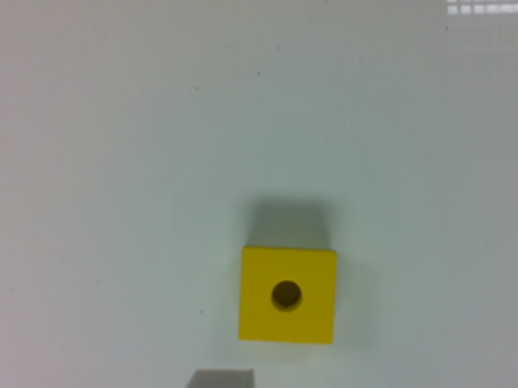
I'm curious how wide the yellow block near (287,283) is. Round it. 5 centimetres
